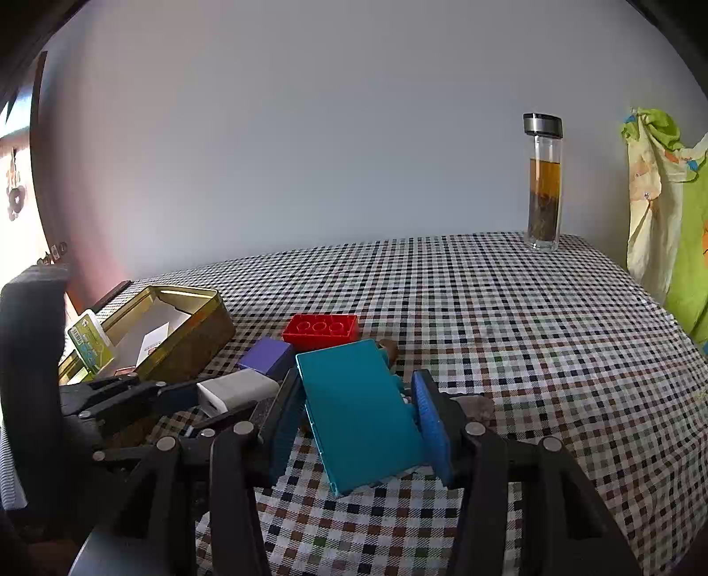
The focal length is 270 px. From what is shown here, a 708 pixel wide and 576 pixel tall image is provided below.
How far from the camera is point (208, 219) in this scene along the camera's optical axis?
0.479m

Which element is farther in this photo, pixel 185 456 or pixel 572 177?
pixel 572 177

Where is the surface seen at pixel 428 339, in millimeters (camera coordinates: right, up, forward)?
(63, -31, 233)

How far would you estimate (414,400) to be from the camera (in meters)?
0.108

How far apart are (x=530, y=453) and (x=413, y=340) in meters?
0.173

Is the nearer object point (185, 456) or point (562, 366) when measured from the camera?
point (185, 456)

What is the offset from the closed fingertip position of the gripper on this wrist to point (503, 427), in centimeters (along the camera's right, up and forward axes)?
(9.5, -4.4, 1.7)

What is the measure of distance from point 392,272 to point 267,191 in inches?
10.85

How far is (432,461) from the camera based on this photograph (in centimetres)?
8.2

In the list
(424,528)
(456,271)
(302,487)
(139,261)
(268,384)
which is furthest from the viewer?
(139,261)

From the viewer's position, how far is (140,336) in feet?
0.944

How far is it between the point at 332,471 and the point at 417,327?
0.181m

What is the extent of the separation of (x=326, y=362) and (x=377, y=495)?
87 millimetres

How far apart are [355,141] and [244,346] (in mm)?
342

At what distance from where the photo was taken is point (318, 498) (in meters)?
0.128

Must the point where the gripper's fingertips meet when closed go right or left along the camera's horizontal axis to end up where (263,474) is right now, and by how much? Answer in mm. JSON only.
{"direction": "left", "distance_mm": 27}

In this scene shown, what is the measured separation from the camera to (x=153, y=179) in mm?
434

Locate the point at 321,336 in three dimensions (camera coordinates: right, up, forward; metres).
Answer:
(-0.030, -0.026, 0.226)

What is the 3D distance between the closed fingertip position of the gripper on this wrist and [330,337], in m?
0.098

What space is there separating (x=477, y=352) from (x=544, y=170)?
30.7 cm

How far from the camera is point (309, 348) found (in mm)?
234

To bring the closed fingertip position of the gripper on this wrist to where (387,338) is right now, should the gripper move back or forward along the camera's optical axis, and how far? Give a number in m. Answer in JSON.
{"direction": "forward", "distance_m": 0.113}

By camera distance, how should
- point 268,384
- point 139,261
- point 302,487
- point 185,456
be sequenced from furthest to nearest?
point 139,261, point 268,384, point 302,487, point 185,456

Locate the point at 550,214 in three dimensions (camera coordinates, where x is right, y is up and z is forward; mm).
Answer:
(294, 138, 321)

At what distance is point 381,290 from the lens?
31.6cm

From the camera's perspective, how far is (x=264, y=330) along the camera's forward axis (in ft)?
0.920
